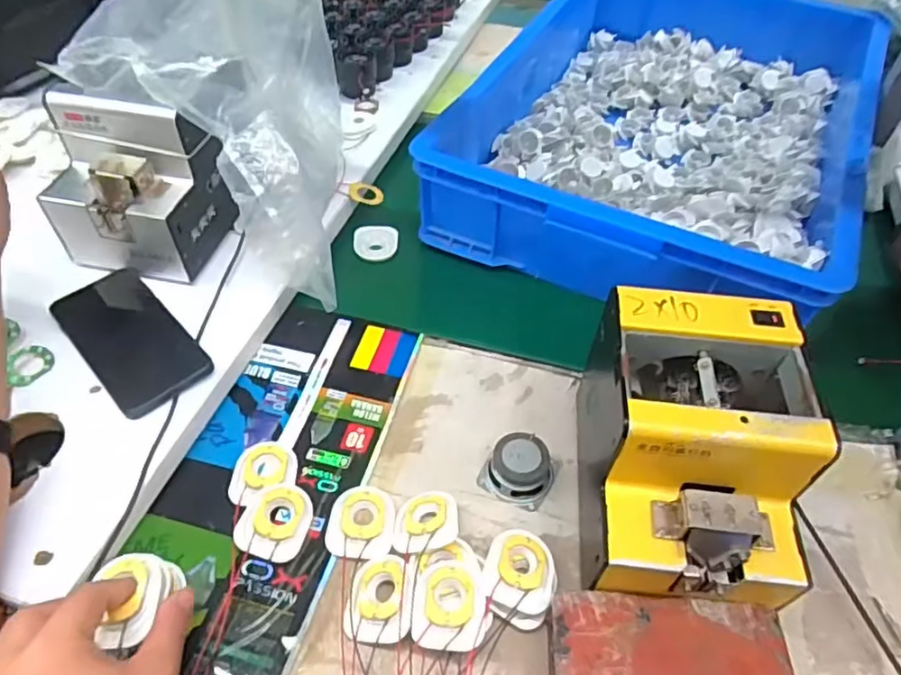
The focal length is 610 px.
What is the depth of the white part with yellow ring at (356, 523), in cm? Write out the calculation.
Opposite edges: (361, 486), (361, 560)
True size across the line of sight ~ 5.7 cm
Size in pixels = 560 - 486 = 74 px
Depth = focal length * true size / size in pixels = 610 * 5.7 / 74 = 47.0 cm
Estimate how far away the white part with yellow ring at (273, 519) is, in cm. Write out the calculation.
Opposite edges: (292, 483), (258, 558)
True size across the line of sight ~ 6.1 cm
Size in pixels = sqrt((292 - 258)**2 + (558 - 483)**2) = 82 px
Depth = focal length * true size / size in pixels = 610 * 6.1 / 82 = 45.4 cm
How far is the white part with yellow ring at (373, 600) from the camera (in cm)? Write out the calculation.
Opposite edges: (387, 554), (387, 645)
True size across the line of sight ~ 6.3 cm
Size in pixels = 645 - 554 = 91 px
Depth = focal length * true size / size in pixels = 610 * 6.3 / 91 = 42.2 cm
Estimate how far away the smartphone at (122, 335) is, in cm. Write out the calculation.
Opposite edges: (92, 283), (174, 398)
True size across the line of sight ~ 12.5 cm
Size in pixels = sqrt((174 - 92)**2 + (398 - 283)**2) = 141 px
Depth = focal length * true size / size in pixels = 610 * 12.5 / 141 = 54.1 cm
